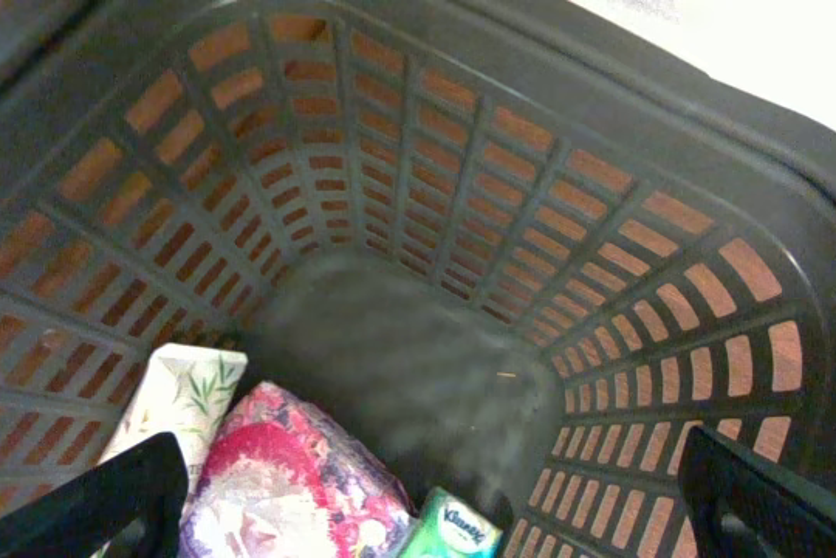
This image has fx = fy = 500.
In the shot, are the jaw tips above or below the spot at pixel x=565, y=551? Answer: above
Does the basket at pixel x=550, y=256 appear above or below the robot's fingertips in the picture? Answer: above
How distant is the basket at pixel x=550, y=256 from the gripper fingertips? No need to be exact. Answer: around 19 cm
